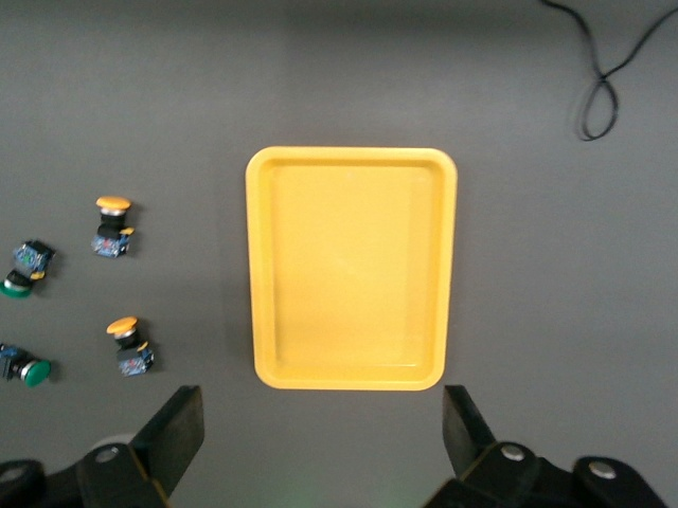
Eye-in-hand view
[request] teleop here, will the yellow tray at (263, 265) fit between the pads at 590 millimetres open? Answer yes or no.
[reply] Yes.
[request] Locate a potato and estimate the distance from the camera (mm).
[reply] Not found.
